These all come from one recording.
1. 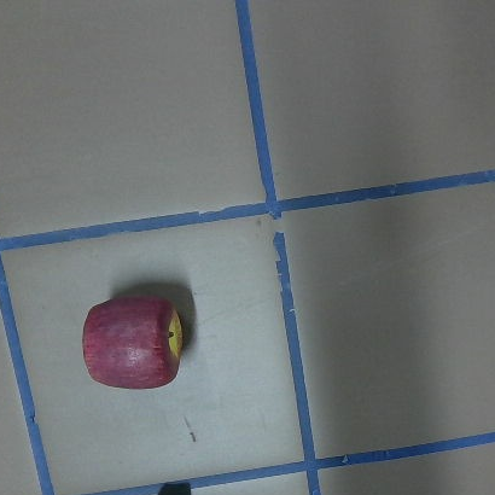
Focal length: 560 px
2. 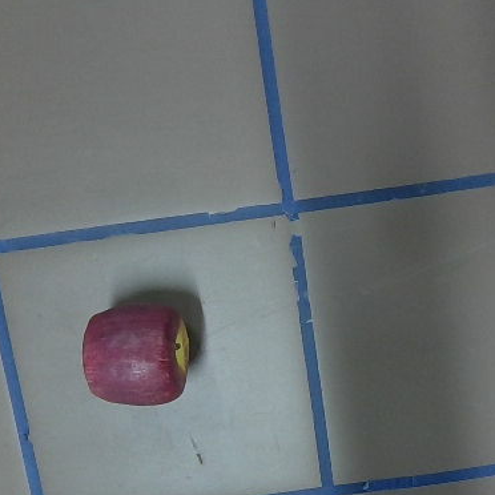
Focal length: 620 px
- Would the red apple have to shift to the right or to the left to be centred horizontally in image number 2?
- Right.
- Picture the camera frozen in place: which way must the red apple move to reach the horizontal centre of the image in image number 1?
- Right.
